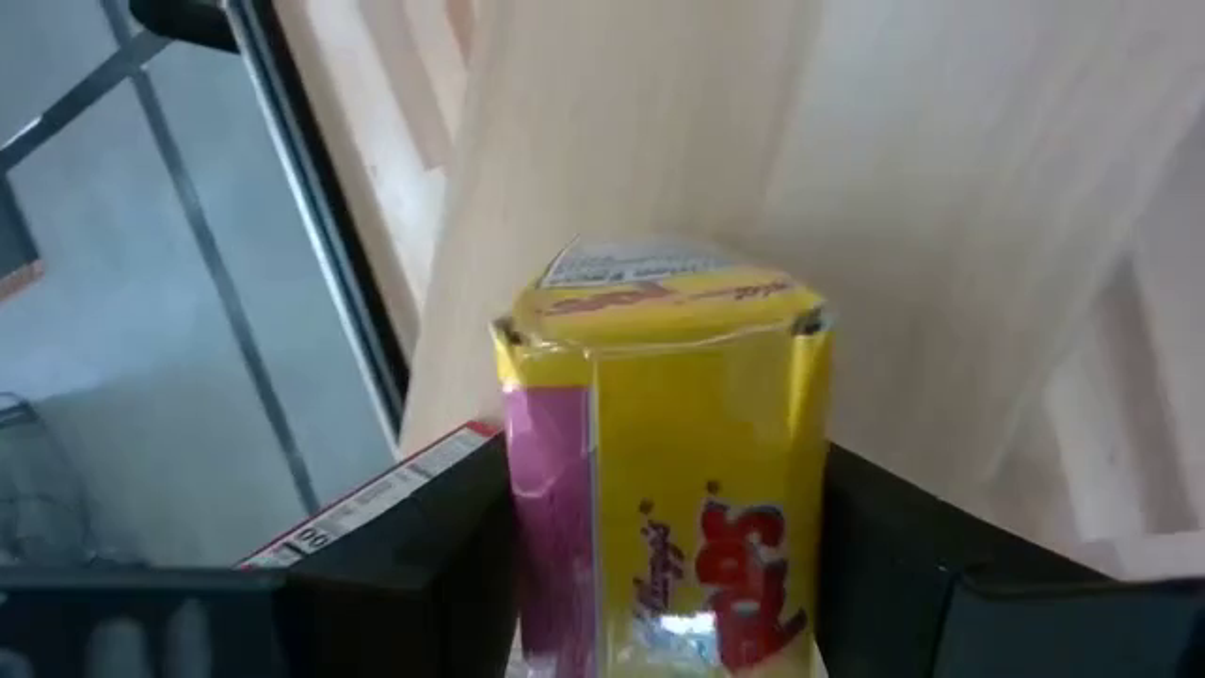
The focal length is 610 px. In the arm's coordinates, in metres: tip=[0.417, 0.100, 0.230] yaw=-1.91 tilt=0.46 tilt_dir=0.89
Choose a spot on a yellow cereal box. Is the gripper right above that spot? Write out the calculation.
Yellow cereal box: pixel (663, 469)
Going straight down, the gripper lands at: (662, 450)
Error right in the picture ≈ 0.013 m
Error up in the picture ≈ 0.012 m, ignoring height (the point only appears below the landing spot because of the viewpoint)
Picture right, in the arm's axes = (cos(yaw), sin(yaw)) = (cos(-1.91), sin(-1.91)) = (-0.333, -0.943)
Picture up, in the arm's axes = (-sin(yaw), cos(yaw)) = (0.943, -0.333)
Move = error right × picture right + error up × picture up = 0.013 × (-0.333, -0.943) + 0.012 × (0.943, -0.333) = (0.007, -0.016) m
Goal = tip + move = (0.417, 0.100) + (0.007, -0.016) = (0.424, 0.084) m
Distance to move = √(0.007² + (-0.016)²) = 0.017 m
Lined up (within 0.02 m)? 0.017 < 0.02, so yes
